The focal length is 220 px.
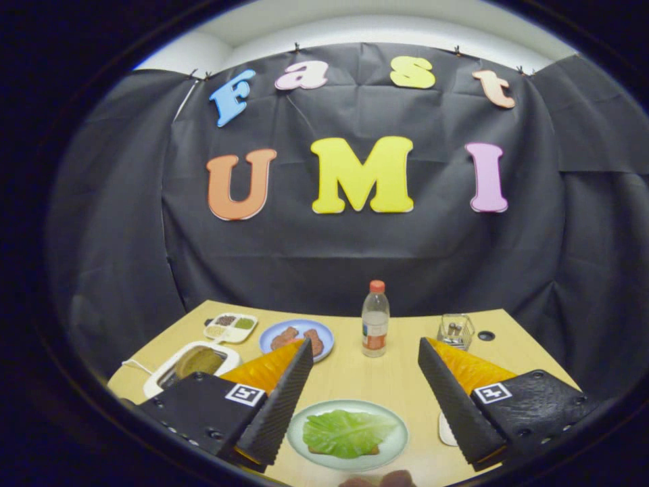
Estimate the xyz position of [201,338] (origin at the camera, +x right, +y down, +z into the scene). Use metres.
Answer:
(-0.414, 0.333, 0.543)

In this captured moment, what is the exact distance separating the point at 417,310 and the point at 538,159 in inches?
36.62

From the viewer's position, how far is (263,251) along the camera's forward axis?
2.715ft

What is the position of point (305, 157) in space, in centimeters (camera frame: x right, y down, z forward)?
(-8.2, -36.5, 75.3)

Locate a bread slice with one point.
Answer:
(197, 361)

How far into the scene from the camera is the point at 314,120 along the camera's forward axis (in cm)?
71.7

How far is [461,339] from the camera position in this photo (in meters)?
0.395

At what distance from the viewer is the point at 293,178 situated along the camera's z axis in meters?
0.775

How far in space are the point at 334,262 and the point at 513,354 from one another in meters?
0.678

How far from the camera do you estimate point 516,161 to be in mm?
548

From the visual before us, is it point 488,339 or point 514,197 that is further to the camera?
point 514,197

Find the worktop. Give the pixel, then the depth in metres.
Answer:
[361,379], 0.385 metres

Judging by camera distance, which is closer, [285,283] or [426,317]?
[426,317]

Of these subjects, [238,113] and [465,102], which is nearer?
[465,102]

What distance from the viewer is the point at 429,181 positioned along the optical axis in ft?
2.237

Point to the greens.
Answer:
(347, 433)

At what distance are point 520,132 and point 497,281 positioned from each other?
767 mm

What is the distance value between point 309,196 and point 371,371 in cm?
66.2

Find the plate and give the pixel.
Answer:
[395,444]

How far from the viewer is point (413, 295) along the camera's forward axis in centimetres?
75.6

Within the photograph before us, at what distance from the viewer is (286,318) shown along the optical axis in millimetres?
674
